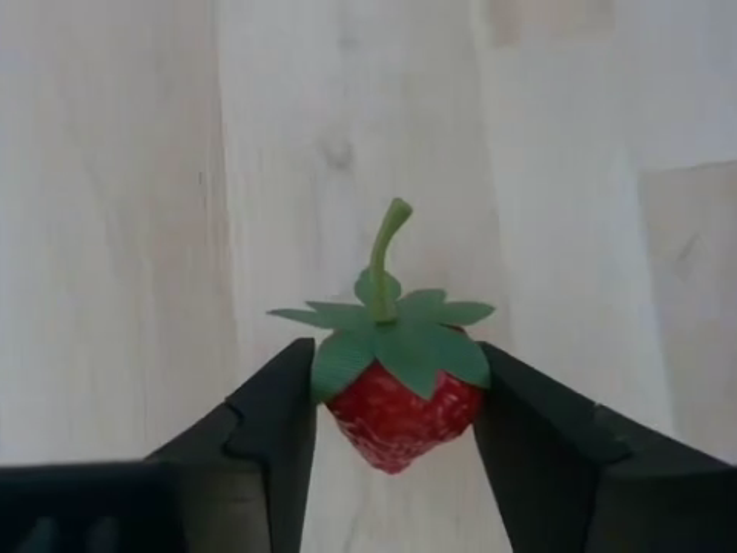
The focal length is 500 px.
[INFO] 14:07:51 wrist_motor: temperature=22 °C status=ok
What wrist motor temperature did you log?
The logged wrist motor temperature is 22 °C.

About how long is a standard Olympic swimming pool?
50 metres

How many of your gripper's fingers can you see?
I can see two gripper fingers.

distance camera pixel (452, 264)
Round it. Don't use digits.
Seventeen centimetres.

Could you estimate how far pixel (352, 427) is from the camera? Round it. Don't use digits.
Ten centimetres.

Distance of pixel (92, 166) from the lens? Round it. Don't use digits.
Eighteen centimetres.

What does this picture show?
It shows a red strawberry with green leaves held between two dark gripper fingers over a pale wooden surface.

How much more remote from the camera is pixel (125, 129) than pixel (518, 500)? Round it. Don't use digits.
Ten centimetres.

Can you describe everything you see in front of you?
My two dark gripper fingers are closed around a red strawberry, probably an artificial one, with green leaves and a curved green stem. Behind it is a pale, wood-grained surface. I see no other objects on it.

